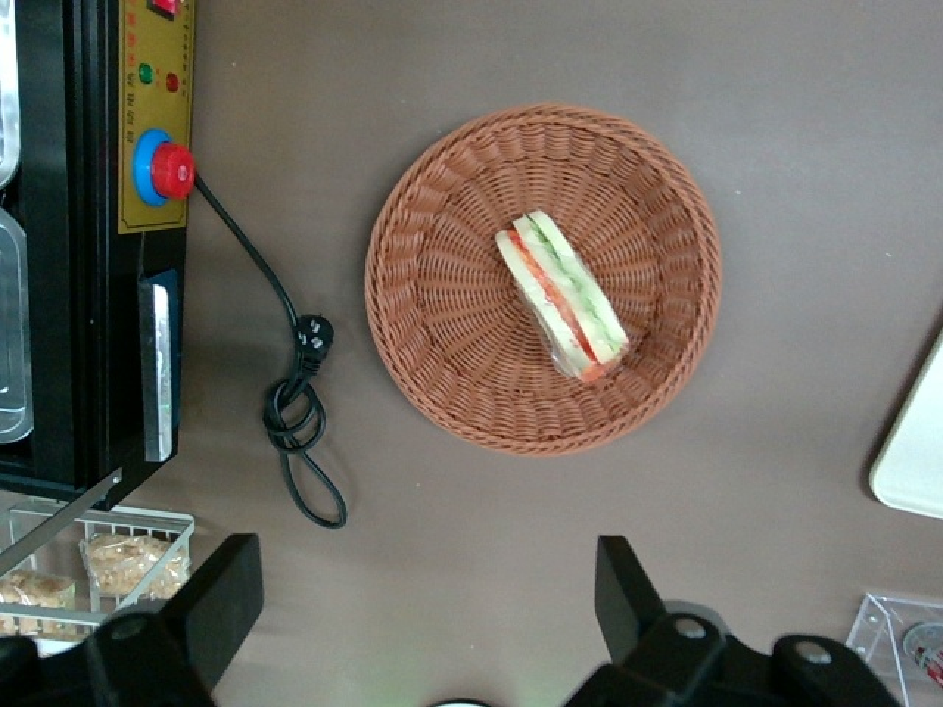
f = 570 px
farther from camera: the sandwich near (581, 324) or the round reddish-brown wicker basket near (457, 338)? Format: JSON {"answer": "round reddish-brown wicker basket"}
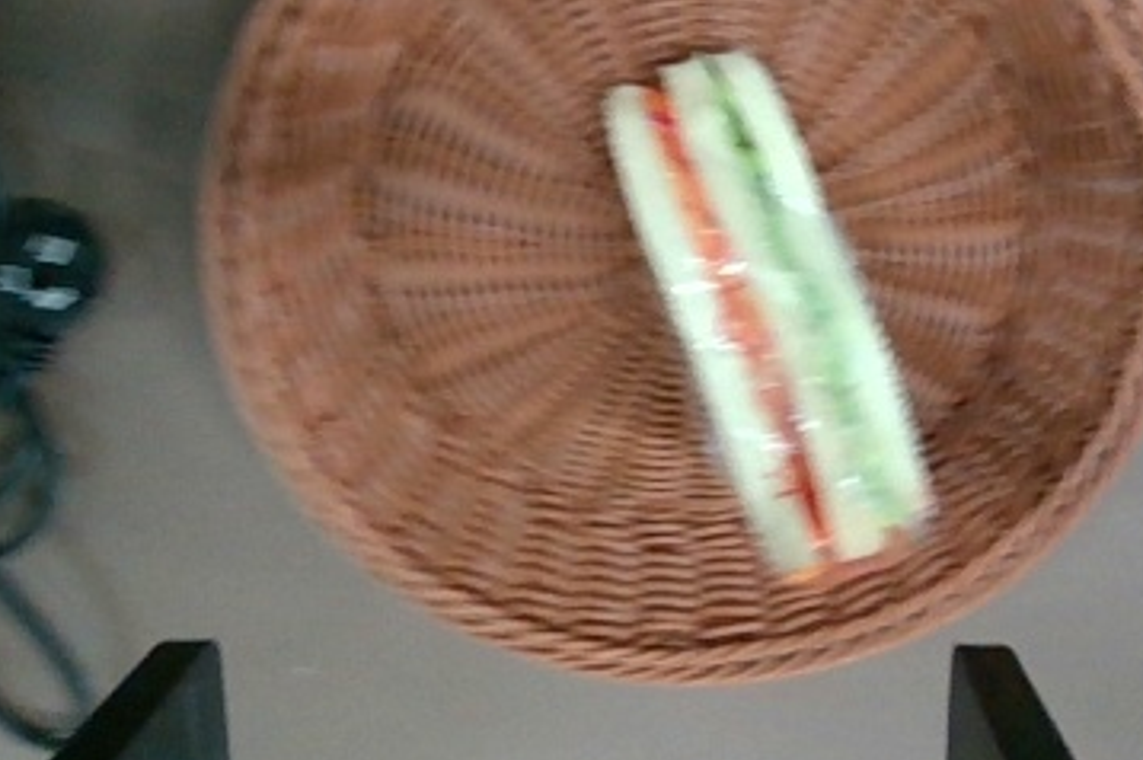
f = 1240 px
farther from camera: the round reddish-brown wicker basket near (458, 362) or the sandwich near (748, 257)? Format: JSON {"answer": "round reddish-brown wicker basket"}
